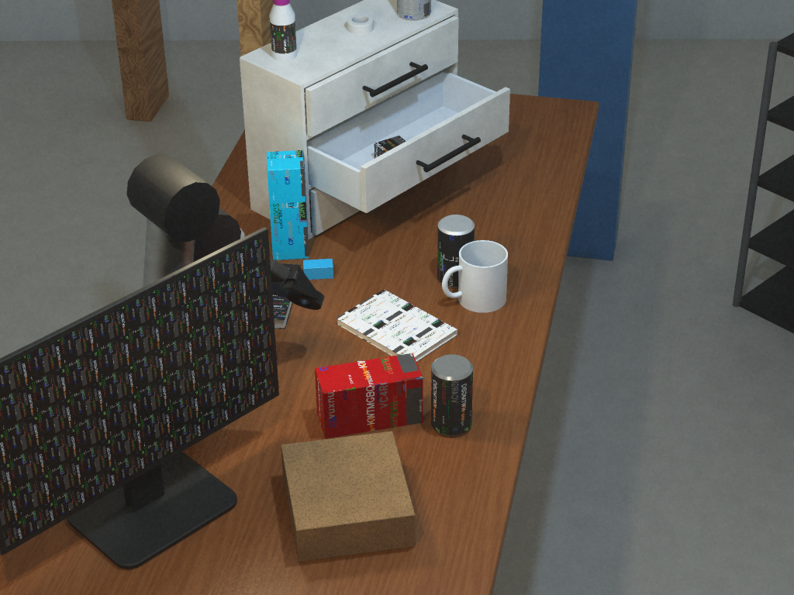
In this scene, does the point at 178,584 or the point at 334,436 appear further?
the point at 334,436

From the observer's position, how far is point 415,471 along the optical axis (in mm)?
2467

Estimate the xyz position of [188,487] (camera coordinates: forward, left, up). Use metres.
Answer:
(2.427, 0.321, -0.293)

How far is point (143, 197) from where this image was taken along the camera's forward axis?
7.608ft

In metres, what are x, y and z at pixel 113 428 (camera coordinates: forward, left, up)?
(2.258, 0.406, -0.187)

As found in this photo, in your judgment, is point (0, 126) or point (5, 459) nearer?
point (5, 459)

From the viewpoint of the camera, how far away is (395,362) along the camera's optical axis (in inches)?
100.03

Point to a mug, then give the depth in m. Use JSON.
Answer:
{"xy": [480, 276], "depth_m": 2.764}

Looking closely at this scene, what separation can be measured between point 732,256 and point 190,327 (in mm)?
2625

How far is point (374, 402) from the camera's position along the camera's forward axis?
2.513 meters

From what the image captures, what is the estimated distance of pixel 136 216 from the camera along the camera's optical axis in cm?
477.7

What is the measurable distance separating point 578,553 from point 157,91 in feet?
7.971

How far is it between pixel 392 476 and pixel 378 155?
83.5cm

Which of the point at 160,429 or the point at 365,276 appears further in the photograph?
the point at 365,276

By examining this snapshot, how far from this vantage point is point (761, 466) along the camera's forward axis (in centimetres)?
383.2

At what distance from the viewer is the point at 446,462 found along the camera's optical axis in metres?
2.483

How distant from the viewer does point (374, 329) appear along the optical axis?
2.749m

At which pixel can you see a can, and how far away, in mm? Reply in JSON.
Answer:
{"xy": [451, 395], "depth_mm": 2480}

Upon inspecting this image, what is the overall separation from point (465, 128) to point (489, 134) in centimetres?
8.4
